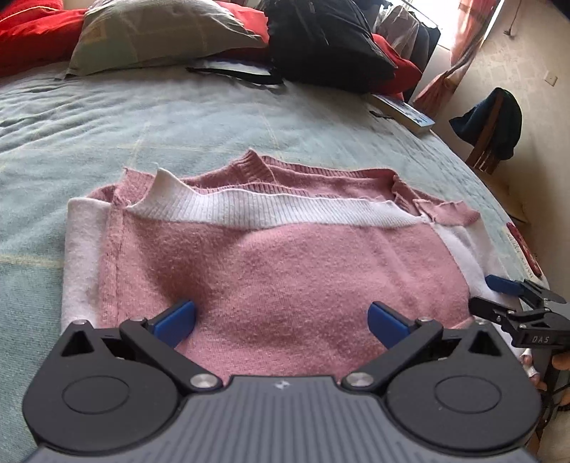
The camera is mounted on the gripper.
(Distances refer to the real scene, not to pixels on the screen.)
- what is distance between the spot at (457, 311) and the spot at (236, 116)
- ~35.4 cm
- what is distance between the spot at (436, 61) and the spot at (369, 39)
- ~171.2 cm
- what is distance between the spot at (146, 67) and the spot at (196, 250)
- ~50.7 cm
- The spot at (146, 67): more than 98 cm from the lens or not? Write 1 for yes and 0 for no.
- 0
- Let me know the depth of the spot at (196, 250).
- ~15.7 cm
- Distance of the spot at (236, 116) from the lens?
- ~33.8 cm
